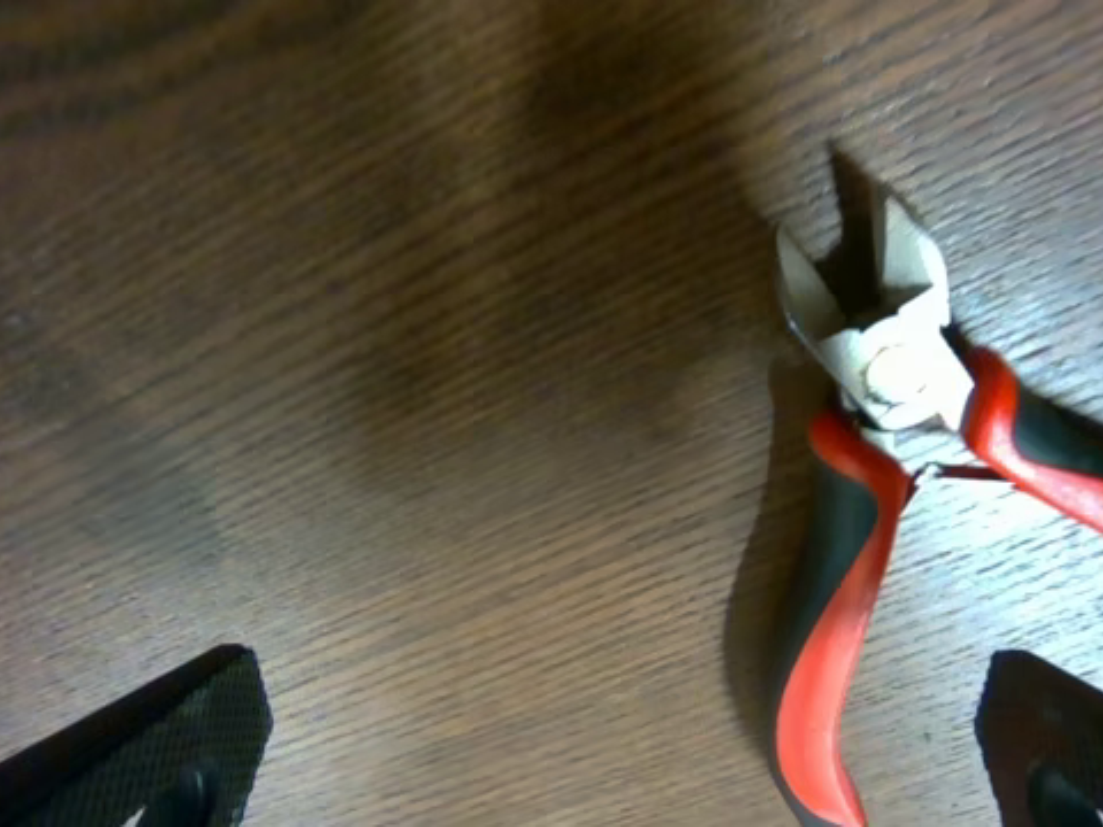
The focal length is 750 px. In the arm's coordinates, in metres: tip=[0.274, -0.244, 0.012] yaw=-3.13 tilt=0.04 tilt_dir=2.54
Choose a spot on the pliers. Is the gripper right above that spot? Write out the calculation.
Pliers: at (908, 382)
Going straight down, the gripper lands at: (608, 575)
Gap right in the image ≈ 0.036 m
Gap up in the image ≈ 0.037 m
Image right, in the arm's axes = (cos(yaw), sin(yaw)) = (cos(-3.13), sin(-3.13)) = (-1.000, -0.012)
Image up, in the arm's axes = (-sin(yaw), cos(yaw)) = (0.012, -1.000)
Move = gap right × image right + gap up × image up = 0.036 × (-1.000, -0.012) + 0.037 × (0.012, -1.000) = (-0.036, -0.037) m
Target = tip + move = (0.274, -0.244) + (-0.036, -0.037) = (0.238, -0.281) m
Length of the move = √((-0.036)² + (-0.037)²) = 0.052 m
Lined up (within 0.02 m)? 0.052 ≥ 0.02, so no
